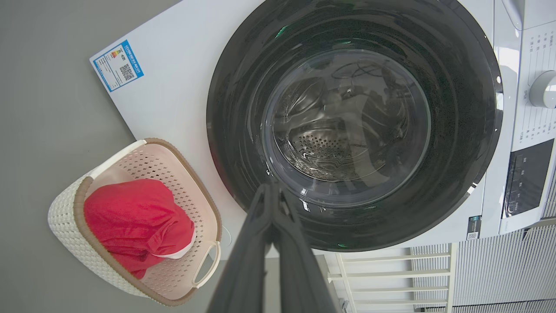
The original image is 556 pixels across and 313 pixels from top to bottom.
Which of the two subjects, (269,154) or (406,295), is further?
(406,295)

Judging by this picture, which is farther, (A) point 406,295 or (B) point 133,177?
(A) point 406,295

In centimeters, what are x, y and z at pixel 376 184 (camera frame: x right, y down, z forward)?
(19.2, 6.2, 40.6)

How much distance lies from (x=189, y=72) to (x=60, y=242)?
33.2cm

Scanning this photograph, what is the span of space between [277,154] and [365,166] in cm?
17.1

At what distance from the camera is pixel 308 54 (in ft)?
1.069

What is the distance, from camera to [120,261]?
0.343 m

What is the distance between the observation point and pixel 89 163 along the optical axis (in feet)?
1.232

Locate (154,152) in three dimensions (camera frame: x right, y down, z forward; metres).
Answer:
(-0.232, 0.002, 0.409)

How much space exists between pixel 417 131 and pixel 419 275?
120.0 cm

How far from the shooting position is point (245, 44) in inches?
12.17

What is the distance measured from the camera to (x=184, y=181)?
0.454 metres

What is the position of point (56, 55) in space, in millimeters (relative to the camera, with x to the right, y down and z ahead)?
(-379, -168, 351)

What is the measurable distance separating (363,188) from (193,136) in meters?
0.355

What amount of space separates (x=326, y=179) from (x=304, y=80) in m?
0.203

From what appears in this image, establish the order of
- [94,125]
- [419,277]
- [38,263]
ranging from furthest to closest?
[419,277], [94,125], [38,263]

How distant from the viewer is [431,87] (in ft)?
0.995

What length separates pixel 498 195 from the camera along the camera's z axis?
13.81 inches

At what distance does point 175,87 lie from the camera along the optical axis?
0.391 meters

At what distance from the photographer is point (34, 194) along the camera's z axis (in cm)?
29.1

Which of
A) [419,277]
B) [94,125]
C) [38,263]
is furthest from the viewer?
[419,277]

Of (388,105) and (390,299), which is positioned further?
(390,299)

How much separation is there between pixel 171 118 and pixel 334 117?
0.317 meters
